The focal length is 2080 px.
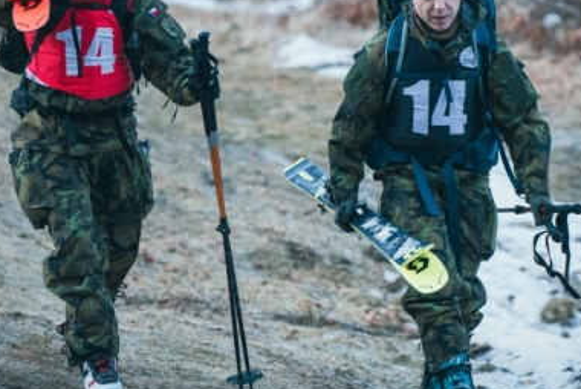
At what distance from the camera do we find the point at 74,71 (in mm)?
9190

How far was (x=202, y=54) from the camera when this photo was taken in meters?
9.14

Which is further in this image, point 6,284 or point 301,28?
point 301,28

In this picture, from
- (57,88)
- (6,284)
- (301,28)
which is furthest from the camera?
(301,28)

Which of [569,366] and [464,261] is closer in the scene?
[464,261]

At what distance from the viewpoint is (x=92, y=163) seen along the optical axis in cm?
946

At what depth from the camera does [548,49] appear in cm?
2830

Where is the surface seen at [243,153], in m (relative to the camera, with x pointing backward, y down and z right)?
(-19.70, -0.38, -0.44)

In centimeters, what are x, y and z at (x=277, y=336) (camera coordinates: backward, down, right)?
(-1259, 85, -8)

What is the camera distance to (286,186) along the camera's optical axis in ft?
60.1

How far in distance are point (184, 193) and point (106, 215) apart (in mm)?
7516

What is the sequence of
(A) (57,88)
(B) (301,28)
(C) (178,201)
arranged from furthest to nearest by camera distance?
(B) (301,28)
(C) (178,201)
(A) (57,88)

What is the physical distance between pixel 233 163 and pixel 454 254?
9.56 meters

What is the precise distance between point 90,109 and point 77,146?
0.19 metres

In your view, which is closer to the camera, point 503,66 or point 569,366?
point 503,66

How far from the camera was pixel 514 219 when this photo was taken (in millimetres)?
17843

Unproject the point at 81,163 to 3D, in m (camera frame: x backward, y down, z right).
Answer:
(-9.35, -0.14, -0.94)

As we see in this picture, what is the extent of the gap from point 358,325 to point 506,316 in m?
1.22

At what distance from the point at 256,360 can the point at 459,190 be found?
2055mm

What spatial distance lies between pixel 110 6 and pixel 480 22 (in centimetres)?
169

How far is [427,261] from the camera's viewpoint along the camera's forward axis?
29.4 ft

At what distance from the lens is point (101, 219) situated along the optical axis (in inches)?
381

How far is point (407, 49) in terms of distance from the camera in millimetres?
9372
